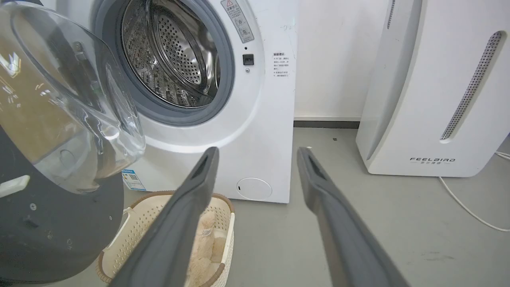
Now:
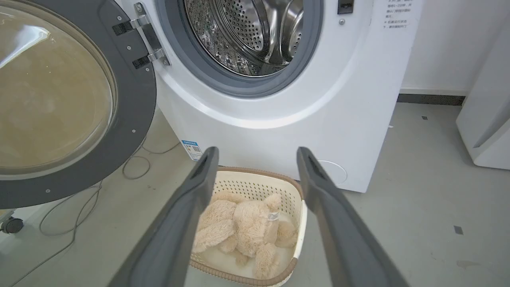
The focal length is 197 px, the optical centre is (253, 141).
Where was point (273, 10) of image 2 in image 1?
[208, 52]
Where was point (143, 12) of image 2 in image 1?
[80, 50]
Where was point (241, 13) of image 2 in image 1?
[180, 52]
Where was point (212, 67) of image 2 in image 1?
[148, 98]
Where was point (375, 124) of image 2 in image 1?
[282, 145]
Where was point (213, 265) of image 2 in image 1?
out of view
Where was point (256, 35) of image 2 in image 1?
[195, 71]
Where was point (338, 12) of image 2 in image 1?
[244, 64]
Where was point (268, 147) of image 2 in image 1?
hidden
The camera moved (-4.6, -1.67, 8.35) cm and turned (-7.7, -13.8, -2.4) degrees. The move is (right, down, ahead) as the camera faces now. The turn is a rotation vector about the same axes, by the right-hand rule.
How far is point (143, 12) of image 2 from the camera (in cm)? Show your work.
Same point in image 1: (80, 50)
Lens distortion: too large to triangulate
Depth ≈ 42.5 cm
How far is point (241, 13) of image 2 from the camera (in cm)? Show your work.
Same point in image 1: (180, 52)
Lens distortion: small
Without the rotation = (180, 52) rotated by (7.7, 13.8, 2.4) degrees = (232, 22)
Disparity in x = 232 - 241 = -9 px, too small to triangulate
Depth ≈ 69.7 cm
